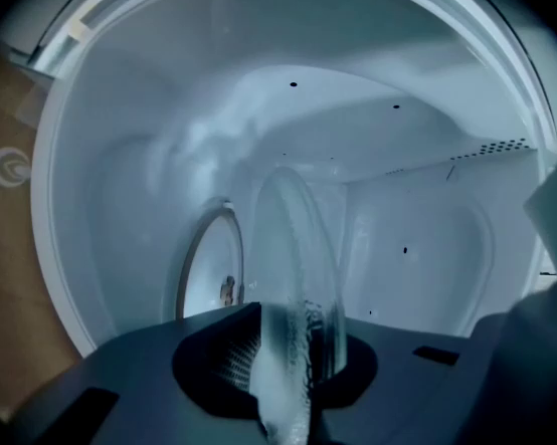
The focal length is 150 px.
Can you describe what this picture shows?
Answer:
A wide-angle view from above a dark gripper with pale, translucent fingers reaching into a smooth, whitish enclosed space, with a brown surface outside it on the left.
the spot at x=280, y=141 or the spot at x=348, y=202 nearer to camera
Answer:
The spot at x=280, y=141.
Say the depth of the spot at x=374, y=244. Give it in m.
Answer:
~0.194 m.
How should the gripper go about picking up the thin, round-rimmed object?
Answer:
Grip it gently by its rim and lift it slowly, without knocking it against the pale walls.
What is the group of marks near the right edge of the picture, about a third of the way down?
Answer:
It is a cluster of small dark holes in the pale wall, like a vent.
Find the distance between the point @ x=405, y=179 and the camera. Give it in m.
Answer:
~0.122 m.
